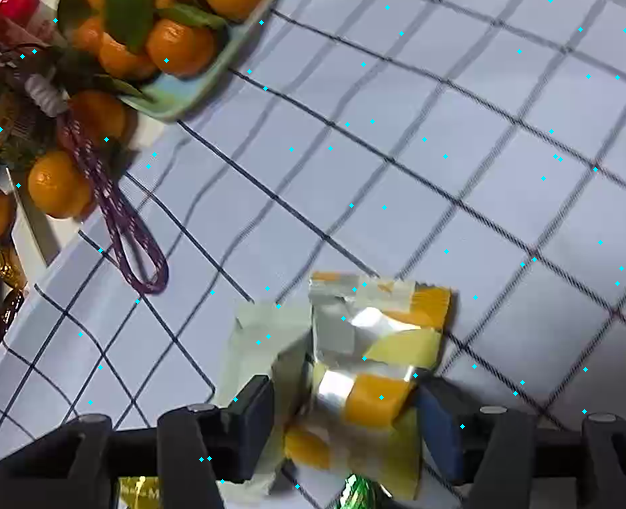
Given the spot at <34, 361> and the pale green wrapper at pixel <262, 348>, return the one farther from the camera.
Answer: the spot at <34, 361>
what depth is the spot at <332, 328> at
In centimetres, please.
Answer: 15.5cm
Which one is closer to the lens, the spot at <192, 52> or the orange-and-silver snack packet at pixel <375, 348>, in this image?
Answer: the orange-and-silver snack packet at pixel <375, 348>
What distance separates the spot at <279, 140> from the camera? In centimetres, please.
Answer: 23.1cm
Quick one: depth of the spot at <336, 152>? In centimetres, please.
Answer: 21.4cm
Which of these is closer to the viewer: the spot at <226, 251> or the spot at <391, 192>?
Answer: the spot at <391, 192>
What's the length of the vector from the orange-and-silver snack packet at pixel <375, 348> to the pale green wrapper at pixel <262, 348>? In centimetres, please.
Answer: 3.8cm
